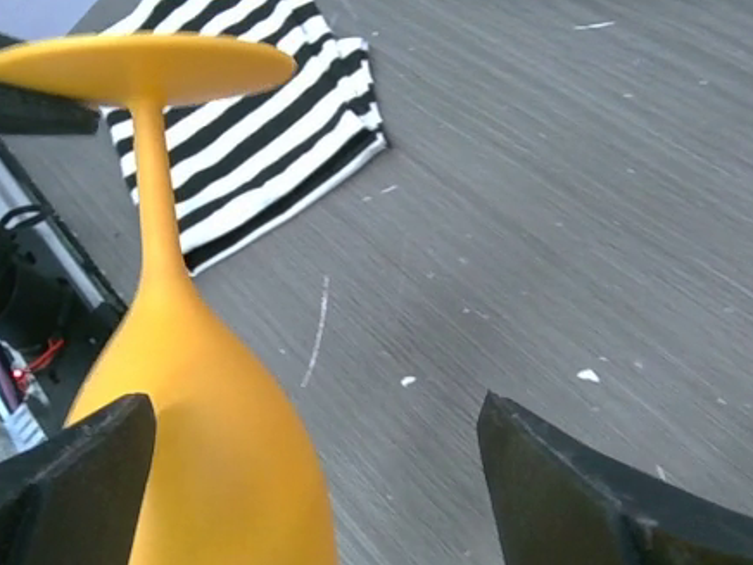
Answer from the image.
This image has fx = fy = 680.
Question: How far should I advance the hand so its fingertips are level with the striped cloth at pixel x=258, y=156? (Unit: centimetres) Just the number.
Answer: 34.8

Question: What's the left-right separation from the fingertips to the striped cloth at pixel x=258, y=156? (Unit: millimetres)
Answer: left: 48

